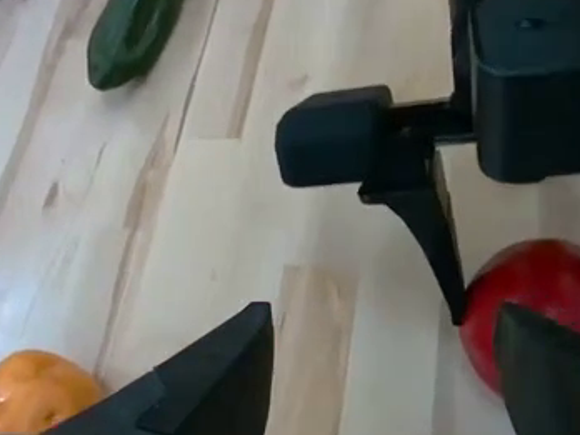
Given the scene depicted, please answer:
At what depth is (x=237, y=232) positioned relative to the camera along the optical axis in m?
0.32

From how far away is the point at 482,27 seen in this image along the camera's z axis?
13.0cm

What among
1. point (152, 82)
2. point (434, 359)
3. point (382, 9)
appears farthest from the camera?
point (152, 82)

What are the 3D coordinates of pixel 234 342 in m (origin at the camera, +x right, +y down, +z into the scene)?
(-0.009, 0.020, 0.086)

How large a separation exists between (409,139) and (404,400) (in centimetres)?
13.4

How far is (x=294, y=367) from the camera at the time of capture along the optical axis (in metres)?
0.28

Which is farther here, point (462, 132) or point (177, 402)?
point (462, 132)

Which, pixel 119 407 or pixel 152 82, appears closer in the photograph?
pixel 119 407

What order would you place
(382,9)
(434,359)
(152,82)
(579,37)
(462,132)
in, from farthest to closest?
(152,82)
(382,9)
(434,359)
(462,132)
(579,37)

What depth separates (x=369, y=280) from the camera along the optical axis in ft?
0.93

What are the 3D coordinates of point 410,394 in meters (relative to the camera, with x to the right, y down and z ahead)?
(0.059, 0.086, 0.255)

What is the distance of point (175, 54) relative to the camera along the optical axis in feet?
1.29

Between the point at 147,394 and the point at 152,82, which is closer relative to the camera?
the point at 147,394

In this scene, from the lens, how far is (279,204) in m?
0.32

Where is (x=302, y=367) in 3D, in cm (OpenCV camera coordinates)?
(0.7, 7.7, 27.7)

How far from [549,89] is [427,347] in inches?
6.88

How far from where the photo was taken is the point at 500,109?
0.12 meters

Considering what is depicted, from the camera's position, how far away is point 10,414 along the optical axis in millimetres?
253

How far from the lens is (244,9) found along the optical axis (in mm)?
391

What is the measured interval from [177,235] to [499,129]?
9.48 inches

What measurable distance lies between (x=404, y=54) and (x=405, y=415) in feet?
0.70

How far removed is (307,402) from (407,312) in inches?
2.66

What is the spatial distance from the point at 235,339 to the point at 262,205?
0.776 ft
